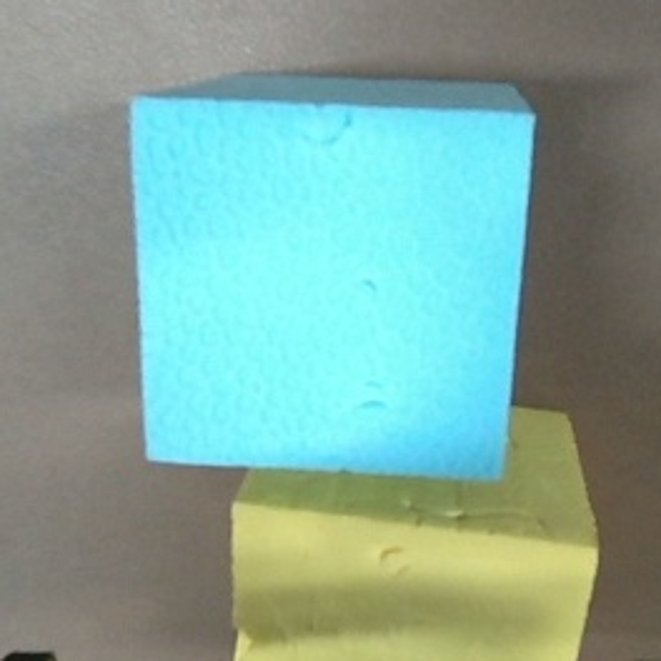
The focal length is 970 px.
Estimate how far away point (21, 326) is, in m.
0.220
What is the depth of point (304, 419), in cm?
15.6
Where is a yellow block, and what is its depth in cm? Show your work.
Pixel: (411, 609)
Endpoints: (236, 604), (584, 612)
Span in the image = sqrt((584 - 236)^2 + (612 - 604)^2) = 348 px
Physical span: about 6.1 cm
Distance = focal length * physical span / span in the image = 970 * 6.1 / 348 = 17.0 cm
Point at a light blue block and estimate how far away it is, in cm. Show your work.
Pixel: (329, 221)
Endpoints: (137, 268), (518, 282)
Span in the image = sqrt((518 - 137)^2 + (282 - 268)^2) = 381 px
Physical span: about 5.8 cm
Distance = focal length * physical span / span in the image = 970 * 5.8 / 381 = 14.8 cm
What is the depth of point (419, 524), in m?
0.165
